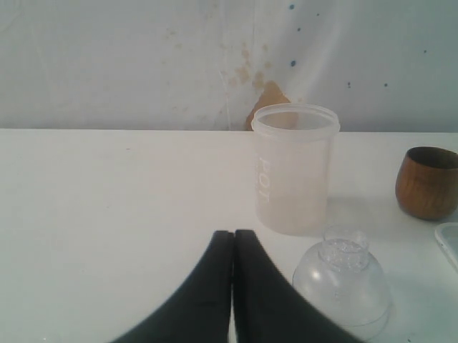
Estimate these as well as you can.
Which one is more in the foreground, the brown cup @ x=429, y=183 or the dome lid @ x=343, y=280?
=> It looks like the dome lid is nearer.
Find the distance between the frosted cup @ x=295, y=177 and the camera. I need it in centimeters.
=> The frosted cup @ x=295, y=177 sits about 39.3 cm away.
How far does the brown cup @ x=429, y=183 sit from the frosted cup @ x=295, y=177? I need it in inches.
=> Approximately 6.5 in.
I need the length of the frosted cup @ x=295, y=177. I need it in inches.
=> I make the frosted cup @ x=295, y=177 about 6.4 in.
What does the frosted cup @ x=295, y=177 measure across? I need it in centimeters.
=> Close to 8.5 cm.
